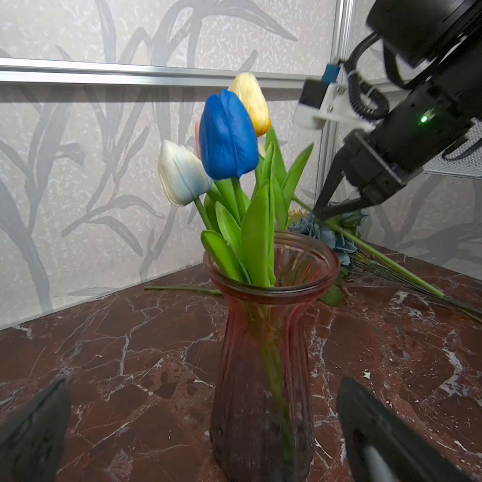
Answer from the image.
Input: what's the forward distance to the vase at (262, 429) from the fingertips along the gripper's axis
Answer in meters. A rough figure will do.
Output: 0.07 meters.
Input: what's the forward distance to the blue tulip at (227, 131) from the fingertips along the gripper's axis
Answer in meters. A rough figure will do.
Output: 0.08 meters.
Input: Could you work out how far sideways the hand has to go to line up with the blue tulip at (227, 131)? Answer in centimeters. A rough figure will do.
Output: 1 centimeter to the right.
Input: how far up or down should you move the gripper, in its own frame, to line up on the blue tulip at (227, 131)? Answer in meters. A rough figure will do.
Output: Move 0.07 meters up.
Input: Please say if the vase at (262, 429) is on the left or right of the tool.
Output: Right.
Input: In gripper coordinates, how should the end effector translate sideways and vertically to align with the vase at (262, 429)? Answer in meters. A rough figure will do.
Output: Go 0.05 meters right and 0.14 meters down.
